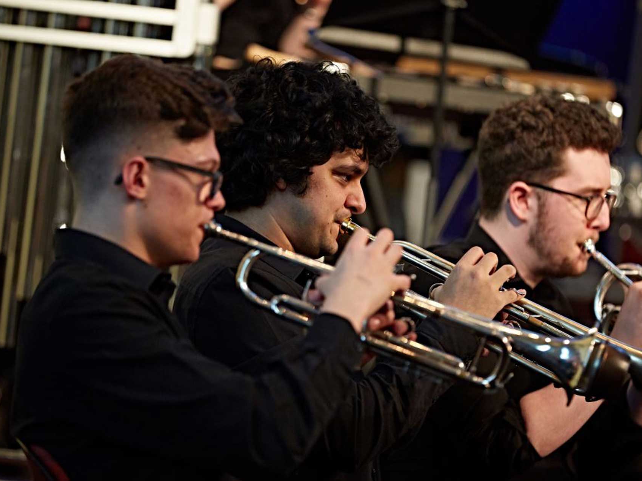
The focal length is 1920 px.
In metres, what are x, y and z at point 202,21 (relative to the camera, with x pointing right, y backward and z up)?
(-0.51, -8.32, 0.95)

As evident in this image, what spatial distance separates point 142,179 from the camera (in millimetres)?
4089

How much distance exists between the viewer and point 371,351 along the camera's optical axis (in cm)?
443

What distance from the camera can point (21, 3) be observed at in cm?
830

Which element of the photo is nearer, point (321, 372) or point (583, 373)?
point (321, 372)

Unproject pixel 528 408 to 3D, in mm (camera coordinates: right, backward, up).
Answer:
(695, -6436, -563)

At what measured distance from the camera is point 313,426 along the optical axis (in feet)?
12.5

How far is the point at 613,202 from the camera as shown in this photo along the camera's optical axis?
7.53 meters

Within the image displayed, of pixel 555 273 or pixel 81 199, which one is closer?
pixel 81 199

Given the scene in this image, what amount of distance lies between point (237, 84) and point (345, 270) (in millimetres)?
1692

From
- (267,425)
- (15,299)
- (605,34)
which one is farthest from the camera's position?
(605,34)

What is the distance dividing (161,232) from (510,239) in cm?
336

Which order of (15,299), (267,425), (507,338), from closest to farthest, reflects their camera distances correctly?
(267,425) < (507,338) < (15,299)

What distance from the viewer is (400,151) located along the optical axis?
15.0m

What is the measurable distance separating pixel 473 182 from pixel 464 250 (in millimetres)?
11297

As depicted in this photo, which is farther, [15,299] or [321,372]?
[15,299]

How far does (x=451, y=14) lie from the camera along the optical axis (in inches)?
384

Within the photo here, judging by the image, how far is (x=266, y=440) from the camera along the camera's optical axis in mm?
3751

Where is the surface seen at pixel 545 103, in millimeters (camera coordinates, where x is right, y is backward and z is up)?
(894, -7638, 545)

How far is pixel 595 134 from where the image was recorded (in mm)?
7441

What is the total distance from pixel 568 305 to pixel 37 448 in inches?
158

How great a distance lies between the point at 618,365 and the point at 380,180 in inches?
487

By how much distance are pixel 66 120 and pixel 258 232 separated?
1.06 meters
